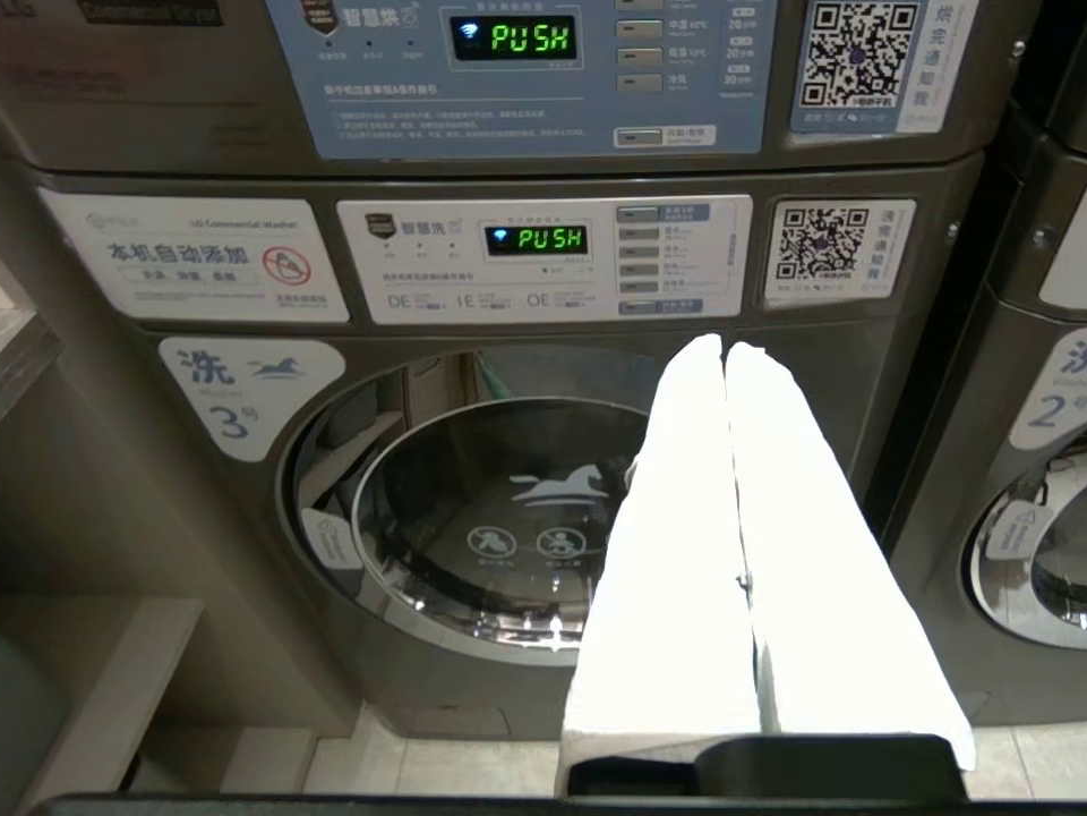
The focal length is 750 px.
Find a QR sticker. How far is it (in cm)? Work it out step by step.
Position in the image: (858, 47)
Edge pixels: (804, 54), (907, 54)
Span in pixels = 907 - 804 = 103 px
Actual span ≈ 6.4 cm
Distance from the camera = focal length × actual span / span in pixels = 750 × 6.4 / 103 = 46.6 cm
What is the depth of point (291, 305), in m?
0.56
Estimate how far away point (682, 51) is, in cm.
43.2
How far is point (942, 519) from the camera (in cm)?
82.8
